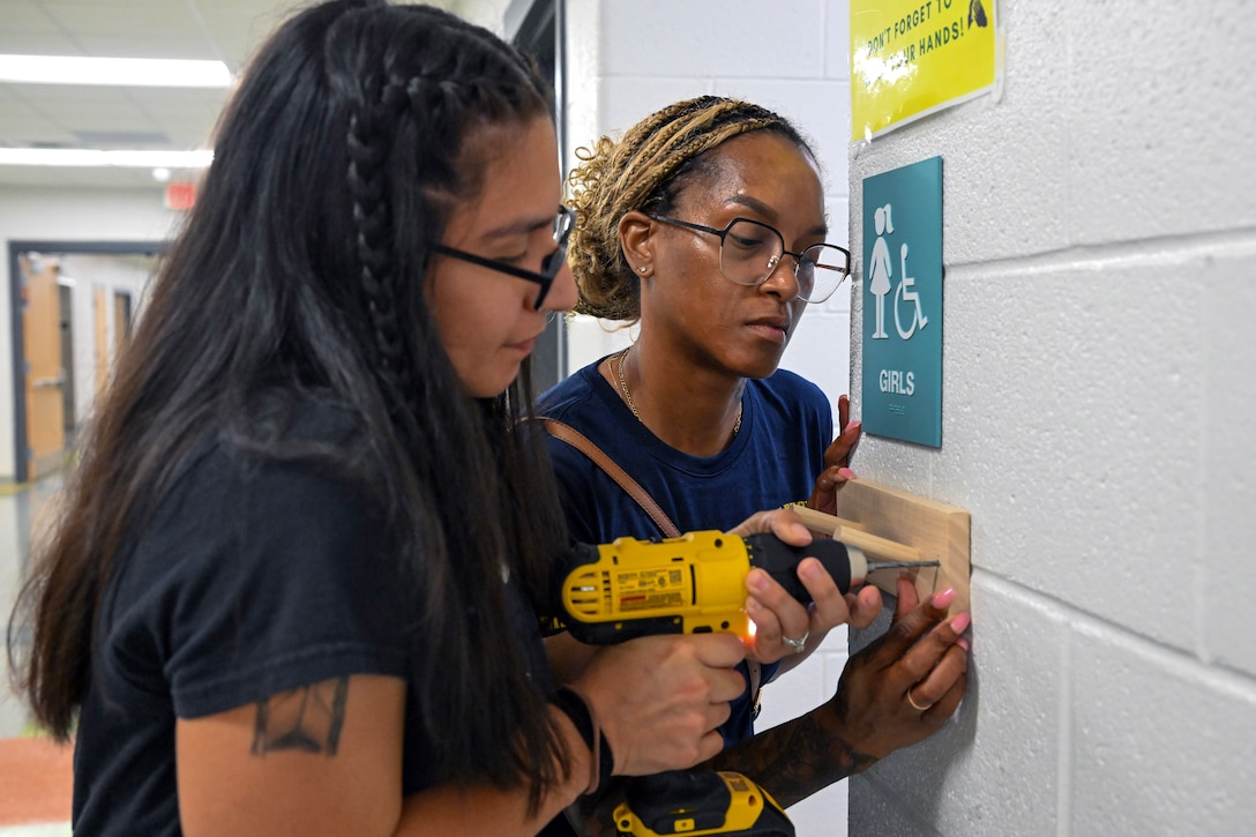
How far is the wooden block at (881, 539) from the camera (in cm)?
106.6
